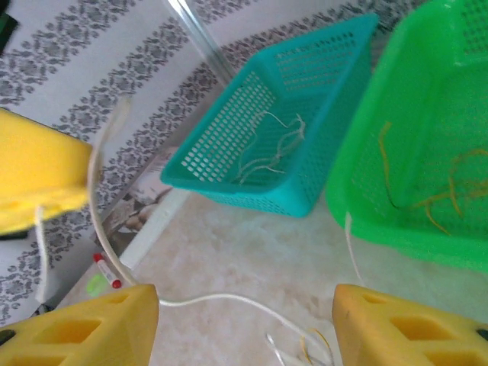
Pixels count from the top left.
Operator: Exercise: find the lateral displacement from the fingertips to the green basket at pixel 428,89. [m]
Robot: right: 0.245 metres
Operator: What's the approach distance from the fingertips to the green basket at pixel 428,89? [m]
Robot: 0.341 metres
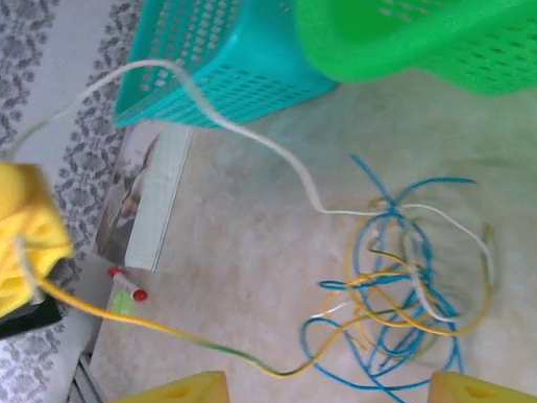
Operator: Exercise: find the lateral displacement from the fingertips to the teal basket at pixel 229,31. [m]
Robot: left: 0.055 metres
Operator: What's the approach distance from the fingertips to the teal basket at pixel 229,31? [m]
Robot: 0.190 metres
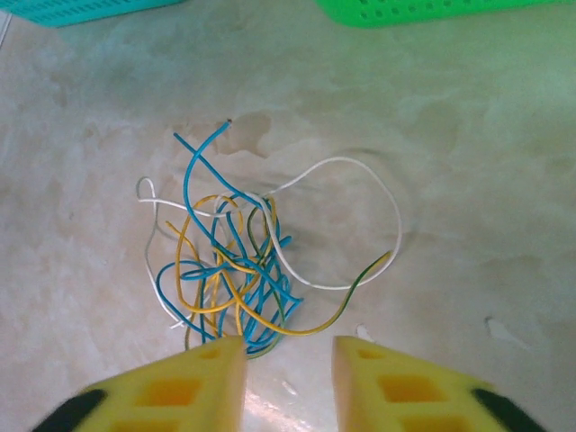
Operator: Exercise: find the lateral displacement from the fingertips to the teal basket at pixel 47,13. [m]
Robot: left: 0.206 metres
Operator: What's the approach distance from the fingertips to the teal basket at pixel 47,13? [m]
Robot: 0.280 metres
